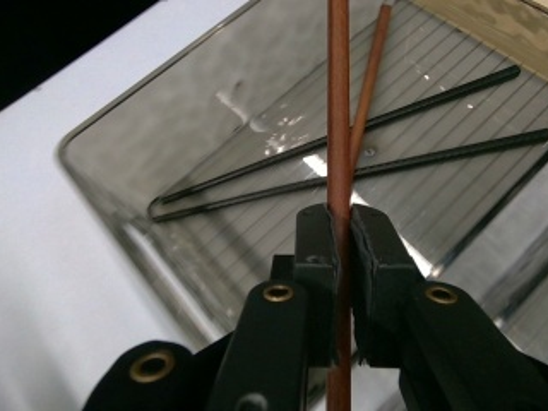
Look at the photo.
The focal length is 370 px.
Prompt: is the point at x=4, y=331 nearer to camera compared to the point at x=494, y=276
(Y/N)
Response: N

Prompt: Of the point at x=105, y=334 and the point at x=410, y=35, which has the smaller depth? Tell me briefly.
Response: The point at x=105, y=334 is closer to the camera.

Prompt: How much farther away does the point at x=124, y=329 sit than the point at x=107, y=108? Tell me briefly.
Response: Depth difference is 37mm.

